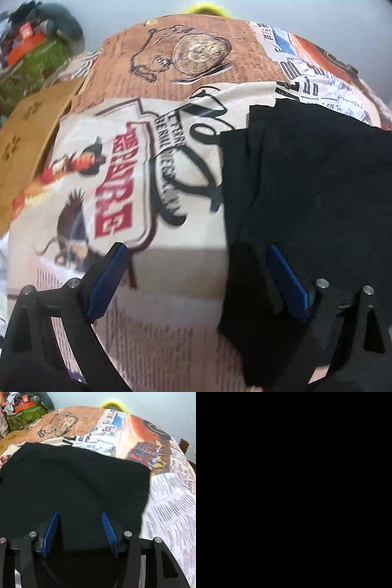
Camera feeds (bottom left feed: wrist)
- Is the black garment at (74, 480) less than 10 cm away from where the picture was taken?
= Nope.
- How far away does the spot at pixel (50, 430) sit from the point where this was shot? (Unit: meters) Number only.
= 0.439
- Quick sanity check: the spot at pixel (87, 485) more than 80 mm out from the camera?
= Yep.
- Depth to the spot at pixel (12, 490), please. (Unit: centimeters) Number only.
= 15.0
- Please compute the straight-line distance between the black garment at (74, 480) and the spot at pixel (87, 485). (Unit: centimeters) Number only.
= 2.1
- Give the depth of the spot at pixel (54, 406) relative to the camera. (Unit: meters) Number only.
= 1.108
